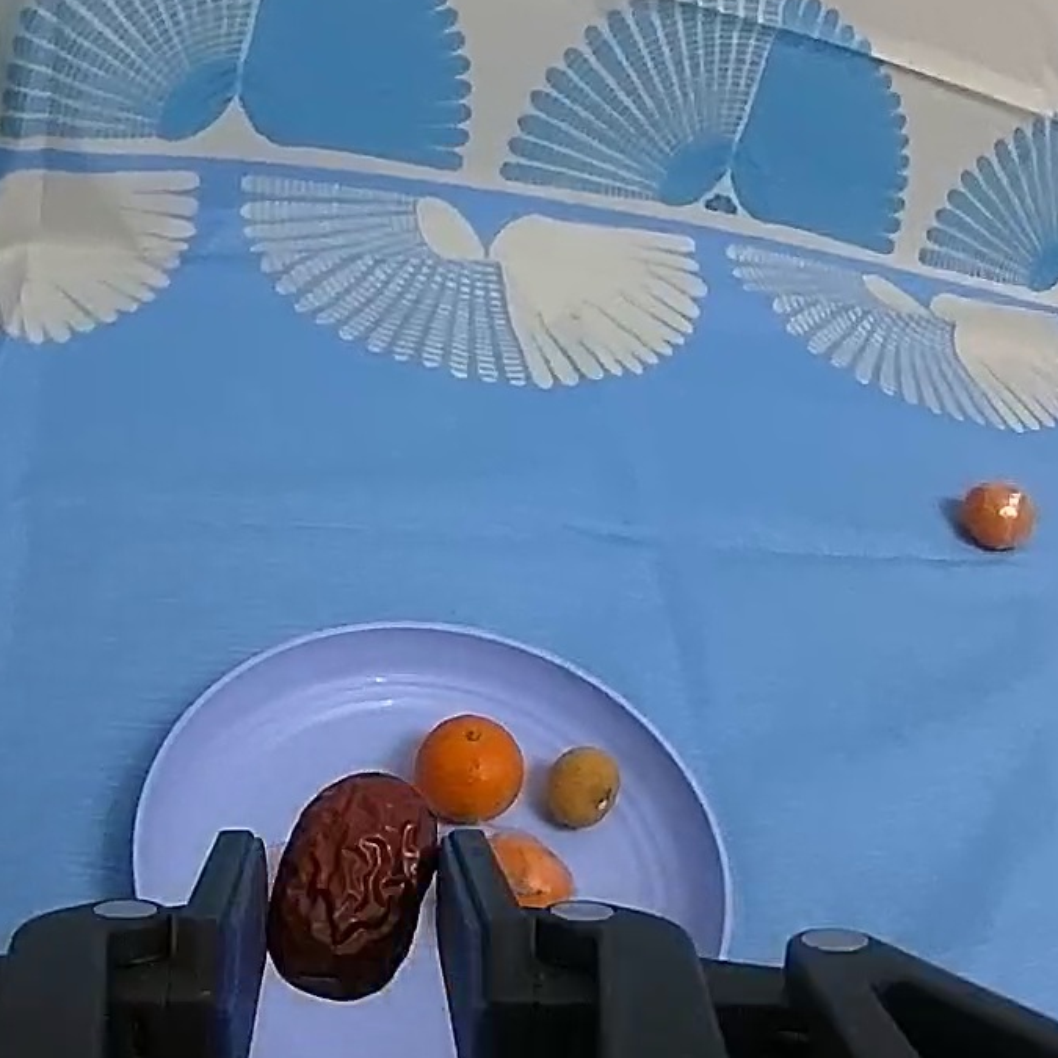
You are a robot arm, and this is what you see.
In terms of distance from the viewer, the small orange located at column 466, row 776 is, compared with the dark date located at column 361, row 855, farther.
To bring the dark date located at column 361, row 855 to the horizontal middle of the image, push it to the right.
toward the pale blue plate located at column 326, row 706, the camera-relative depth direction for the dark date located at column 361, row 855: farther
